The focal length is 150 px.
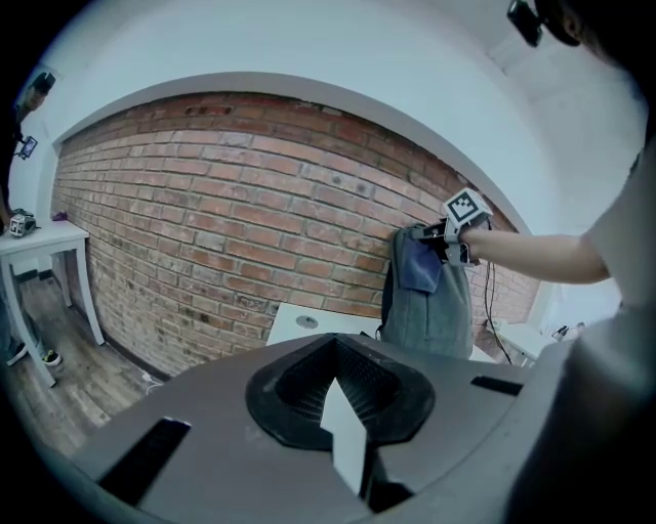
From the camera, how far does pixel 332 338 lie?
10.0cm

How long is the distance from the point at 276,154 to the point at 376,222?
0.397 m

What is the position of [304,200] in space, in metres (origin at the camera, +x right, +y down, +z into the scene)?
(-0.076, -0.186, 0.455)

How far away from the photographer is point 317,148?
0.429 m

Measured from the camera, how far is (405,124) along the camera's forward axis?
35.1 centimetres

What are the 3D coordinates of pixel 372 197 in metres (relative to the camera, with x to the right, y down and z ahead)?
(0.143, -0.210, 0.482)

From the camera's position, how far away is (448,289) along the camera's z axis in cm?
33.0

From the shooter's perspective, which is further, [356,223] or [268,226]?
[356,223]

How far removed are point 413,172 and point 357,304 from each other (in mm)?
535

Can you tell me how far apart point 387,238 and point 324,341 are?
1.593ft

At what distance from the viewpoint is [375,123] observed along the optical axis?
430mm

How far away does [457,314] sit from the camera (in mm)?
299

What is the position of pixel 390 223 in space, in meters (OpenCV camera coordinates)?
(0.210, -0.126, 0.507)

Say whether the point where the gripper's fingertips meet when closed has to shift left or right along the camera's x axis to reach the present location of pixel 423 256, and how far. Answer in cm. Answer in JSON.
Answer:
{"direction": "right", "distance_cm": 23.3}

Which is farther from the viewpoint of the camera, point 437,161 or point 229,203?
point 437,161

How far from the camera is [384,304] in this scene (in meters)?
0.484

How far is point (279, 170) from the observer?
0.427 m

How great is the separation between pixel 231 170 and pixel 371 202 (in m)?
0.472

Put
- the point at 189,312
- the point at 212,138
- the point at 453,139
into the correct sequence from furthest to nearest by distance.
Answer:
the point at 189,312, the point at 212,138, the point at 453,139

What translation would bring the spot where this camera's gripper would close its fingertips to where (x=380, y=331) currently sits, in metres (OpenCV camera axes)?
(0.131, 0.141, 0.275)

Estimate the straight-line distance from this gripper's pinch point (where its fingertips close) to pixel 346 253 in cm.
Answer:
40.4

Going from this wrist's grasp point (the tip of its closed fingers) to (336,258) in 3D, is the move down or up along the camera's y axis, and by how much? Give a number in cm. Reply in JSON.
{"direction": "up", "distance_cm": 5.8}

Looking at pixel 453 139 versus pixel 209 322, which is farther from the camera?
pixel 209 322

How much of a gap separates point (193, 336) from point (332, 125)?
96.5 centimetres

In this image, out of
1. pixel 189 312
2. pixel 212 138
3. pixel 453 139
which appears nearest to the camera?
pixel 453 139

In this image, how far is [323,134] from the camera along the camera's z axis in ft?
1.382

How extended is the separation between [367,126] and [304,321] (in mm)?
681
